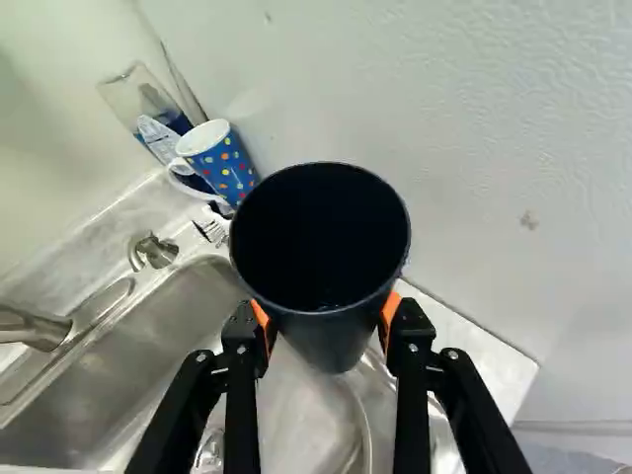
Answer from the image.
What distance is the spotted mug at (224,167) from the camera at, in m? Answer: 0.35
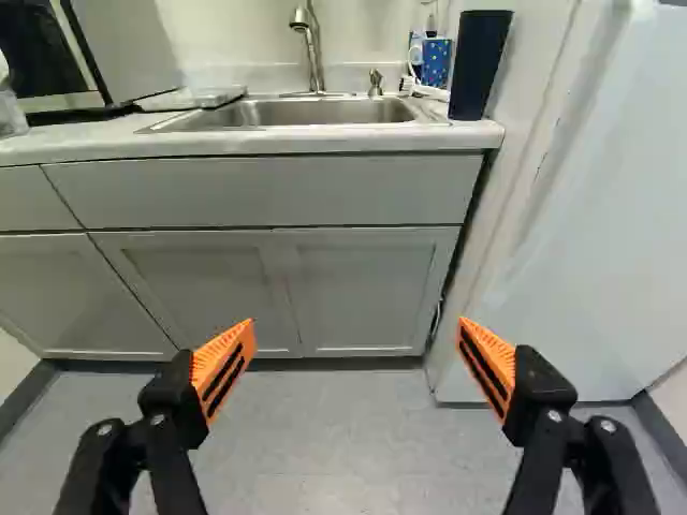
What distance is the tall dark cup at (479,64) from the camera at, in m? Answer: 0.46
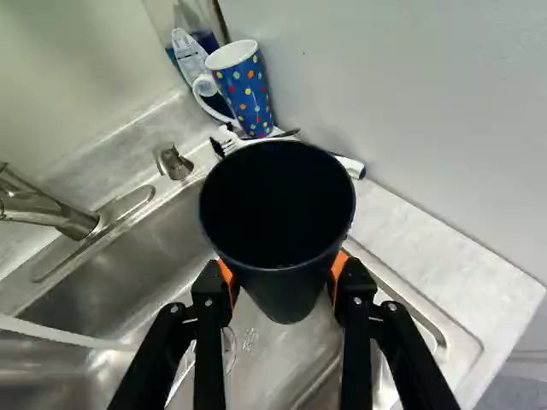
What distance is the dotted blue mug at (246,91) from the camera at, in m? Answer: 0.33
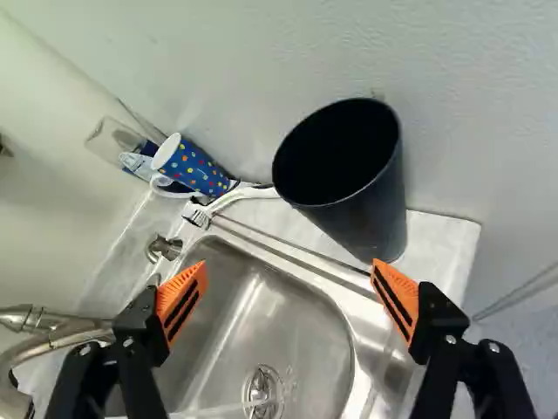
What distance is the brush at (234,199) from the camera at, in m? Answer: 0.43
